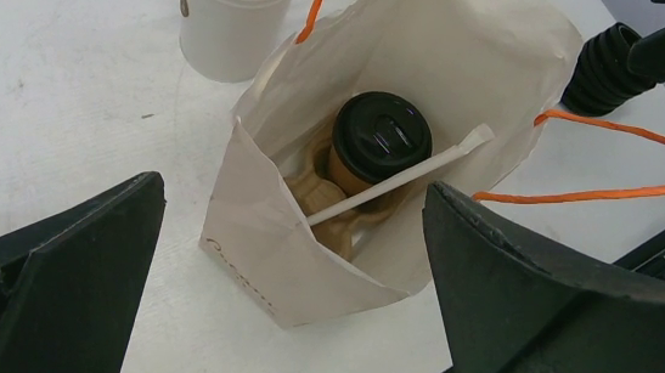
To slide the straw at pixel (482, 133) horizontally in the image until it touches the black lid, which way does the straw move, right or left?
Answer: left
Would moving the straw a bit to the right, as the camera sees it, bring it sideways closer to the black lid?
Answer: no
If you read the photo like a line of English text, does the paper bag at pixel (451, 34) come after or before the middle?
Answer: after
Suppose someone pokes the paper bag at pixel (451, 34) so it slides right in the picture; does it go away from the centre or toward the centre of the frame?
Answer: away from the centre
